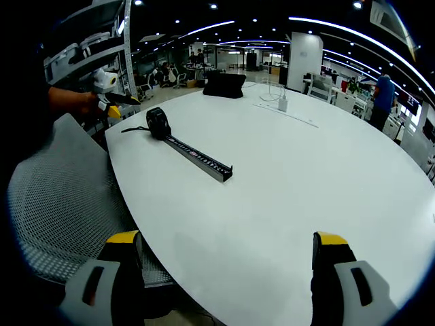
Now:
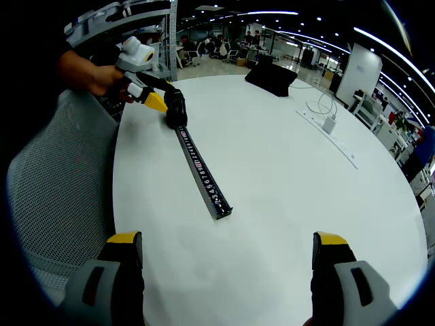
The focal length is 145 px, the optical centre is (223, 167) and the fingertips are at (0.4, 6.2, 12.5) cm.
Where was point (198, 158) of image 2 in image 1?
[191, 150]
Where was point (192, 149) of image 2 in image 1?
[183, 146]
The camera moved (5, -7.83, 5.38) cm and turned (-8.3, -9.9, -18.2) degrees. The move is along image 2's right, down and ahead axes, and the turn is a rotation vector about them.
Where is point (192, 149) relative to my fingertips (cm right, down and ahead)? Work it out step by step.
Same point in image 1: (183, 146)
Lens distortion: small
With the camera's turn undone = (183, 146) rotated by (8.3, 9.9, 18.2) degrees = (220, 117)
Disparity in y = 117 - 149 = -32 px
Pixels from centre = 117 - 167 = -50 px
Depth = (focal length * move down - pixels from centre * move ahead) / disparity = (145 * (-7.83) - (-50) * 5.38) / (-32) = (-1135.35 - (-269)) / (-32) = -866.35 / (-32) = 27.1 cm
Right of the camera: about -6.0 cm
Down from the camera: about -3.3 cm
From the fingertips = (right, down, depth) - fingertips = (-6.0, -3.3, 27.1) - (0.4, 6.2, 12.5) = (-6.4, -9.5, 14.6) cm
Between the fingers? no
